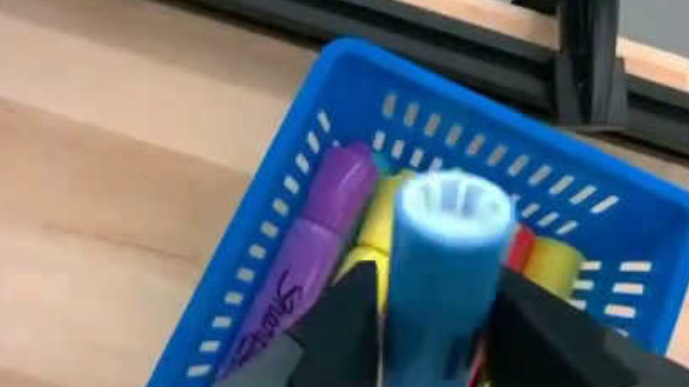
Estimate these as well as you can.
hand lateral shift for the light-blue marker at pixel (429, 336) (centimetres) = 0.4 to the left
sensor-to-light-blue marker at pixel (429, 336) distance (centimetres) = 8.3
